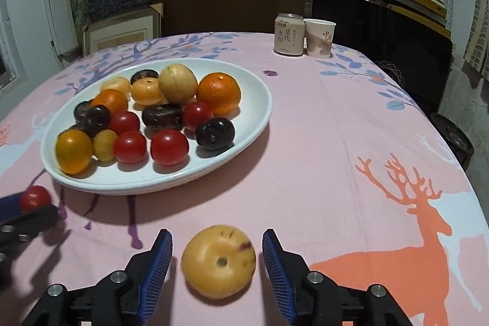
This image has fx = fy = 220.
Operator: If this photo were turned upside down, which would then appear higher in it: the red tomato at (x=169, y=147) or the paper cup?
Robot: the red tomato
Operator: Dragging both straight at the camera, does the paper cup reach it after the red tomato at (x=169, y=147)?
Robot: yes
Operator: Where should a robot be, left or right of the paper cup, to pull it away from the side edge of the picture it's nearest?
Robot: left
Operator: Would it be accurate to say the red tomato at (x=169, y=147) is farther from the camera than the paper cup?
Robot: no
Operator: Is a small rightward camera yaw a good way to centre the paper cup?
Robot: yes
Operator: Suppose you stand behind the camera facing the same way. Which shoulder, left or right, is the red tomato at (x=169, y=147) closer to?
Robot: left
